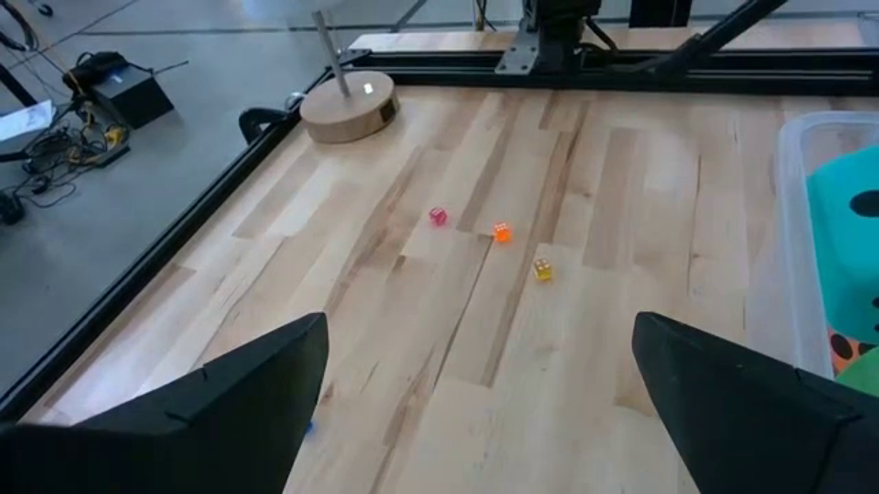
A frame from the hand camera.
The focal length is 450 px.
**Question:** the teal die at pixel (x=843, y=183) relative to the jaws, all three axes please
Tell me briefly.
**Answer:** 19.2 cm to the right, 1.2 cm up and 12.5 cm forward.

